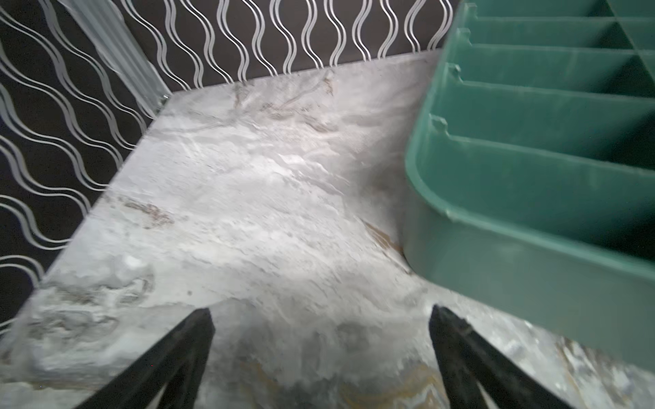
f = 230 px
How far laterally do the gripper fingers have to travel to be aligned with the green divided tray seen at (x=530, y=158)? (in centimetres)

10.7 to the right

In the image, to point at the green divided tray seen at (x=530, y=158), up or down for the end effector?

up

How much does the wrist need to advance for the fingertips to be even with the green divided tray seen at (x=530, y=158)? (in centimetres) Digits only.

4.9

